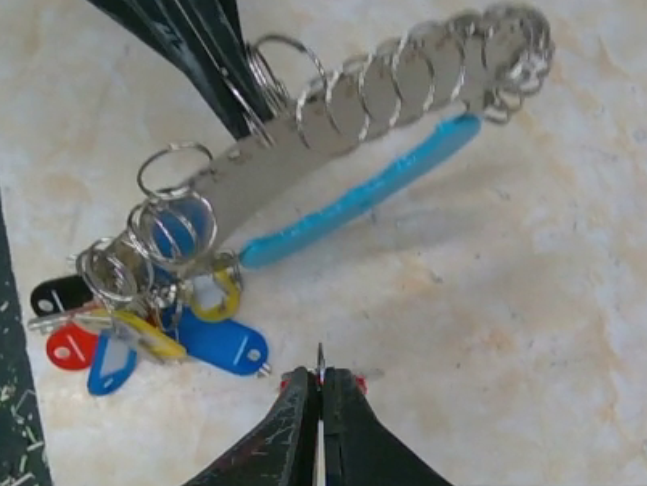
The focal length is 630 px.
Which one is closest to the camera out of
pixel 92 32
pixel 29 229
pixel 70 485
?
pixel 70 485

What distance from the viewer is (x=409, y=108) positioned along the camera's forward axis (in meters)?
0.181

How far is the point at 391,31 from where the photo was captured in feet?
1.060

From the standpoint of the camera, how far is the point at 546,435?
0.914 ft

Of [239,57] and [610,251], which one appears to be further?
[610,251]

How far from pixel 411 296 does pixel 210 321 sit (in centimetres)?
9.2

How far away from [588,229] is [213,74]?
21.2 cm

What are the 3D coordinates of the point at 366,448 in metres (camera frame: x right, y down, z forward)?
(0.006, 0.031, 0.093)

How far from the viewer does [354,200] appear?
28.4 cm

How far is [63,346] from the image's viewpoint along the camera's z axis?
274 millimetres

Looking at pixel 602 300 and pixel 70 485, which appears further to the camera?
pixel 602 300

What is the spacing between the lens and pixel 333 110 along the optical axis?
0.175m

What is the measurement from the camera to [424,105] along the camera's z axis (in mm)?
182

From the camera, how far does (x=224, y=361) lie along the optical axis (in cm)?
27.9

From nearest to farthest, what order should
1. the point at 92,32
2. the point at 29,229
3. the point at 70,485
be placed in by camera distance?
the point at 70,485, the point at 29,229, the point at 92,32

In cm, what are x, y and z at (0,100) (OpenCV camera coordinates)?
(-15.1, -6.6, 30.5)

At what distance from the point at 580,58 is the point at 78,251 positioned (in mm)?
264

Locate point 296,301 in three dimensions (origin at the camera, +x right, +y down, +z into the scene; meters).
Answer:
(-0.012, 0.027, 0.288)

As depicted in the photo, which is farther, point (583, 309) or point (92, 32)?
point (92, 32)

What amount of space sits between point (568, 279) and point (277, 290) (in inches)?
5.45

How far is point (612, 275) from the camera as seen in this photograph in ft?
0.979

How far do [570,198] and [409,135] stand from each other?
84 mm

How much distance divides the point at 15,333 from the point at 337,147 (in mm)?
200
